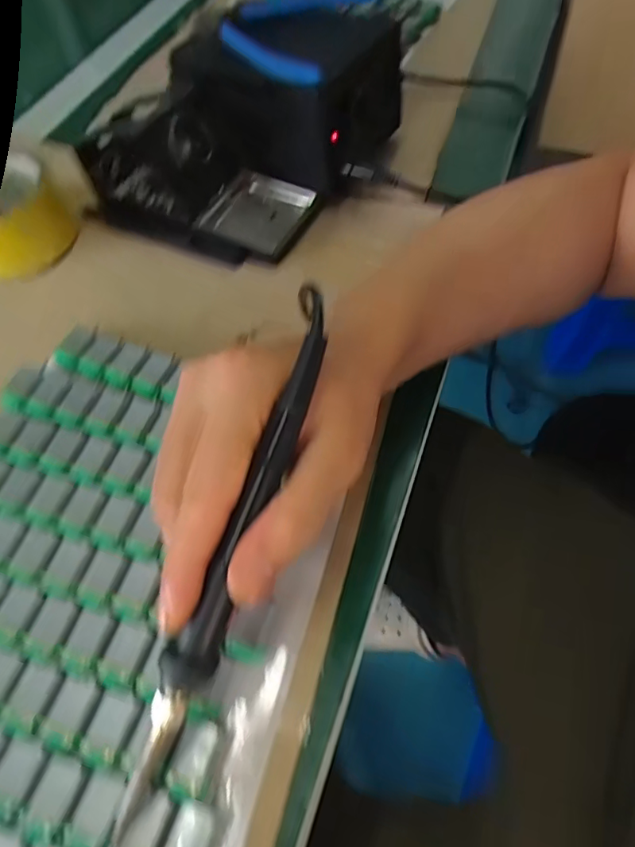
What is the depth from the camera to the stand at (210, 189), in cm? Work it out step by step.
Edges: (104, 124), (279, 262)
Physical size across the view ≈ 15.8 cm
Size in the image = √((279 − 104)² + (262 − 124)²) = 223 px
Focal length ≈ 530 px
Distance = focal length × physical size ÷ size in the image = 530 × 15.8 ÷ 223 = 37.6 cm
